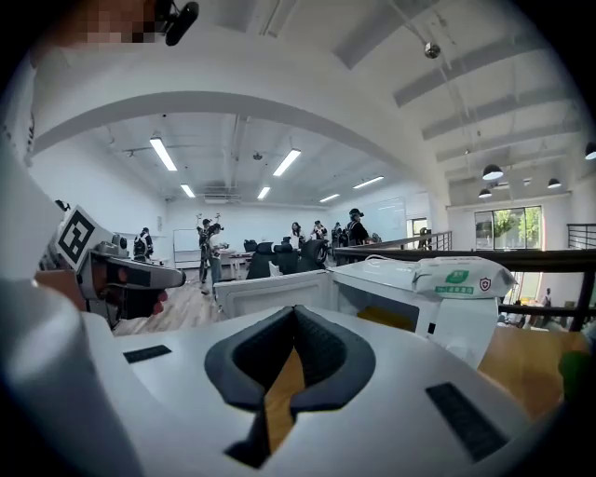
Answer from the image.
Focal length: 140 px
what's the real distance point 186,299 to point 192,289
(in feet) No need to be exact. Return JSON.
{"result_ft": 2}
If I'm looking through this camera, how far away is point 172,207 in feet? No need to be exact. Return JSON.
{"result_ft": 14}
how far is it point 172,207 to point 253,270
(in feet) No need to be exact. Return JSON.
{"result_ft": 17}
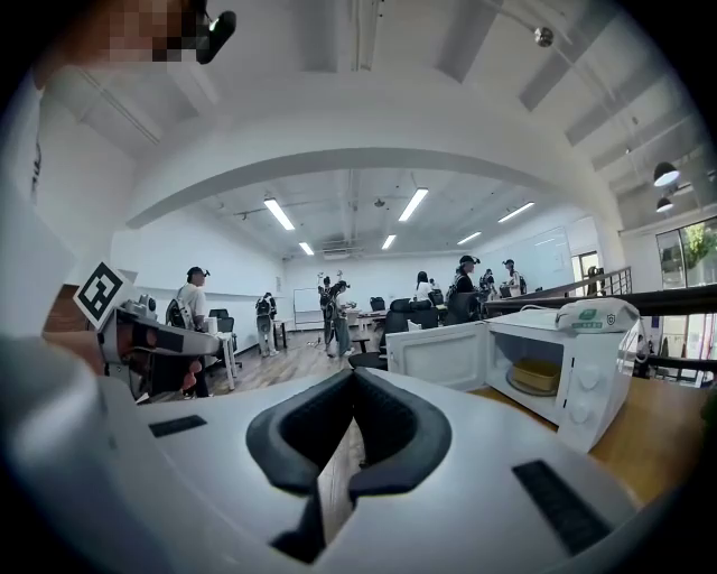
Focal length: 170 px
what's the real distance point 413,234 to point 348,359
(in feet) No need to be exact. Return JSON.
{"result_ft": 16}
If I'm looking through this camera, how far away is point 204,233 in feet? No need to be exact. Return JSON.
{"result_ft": 9}
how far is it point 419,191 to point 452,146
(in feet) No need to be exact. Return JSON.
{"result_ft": 5}
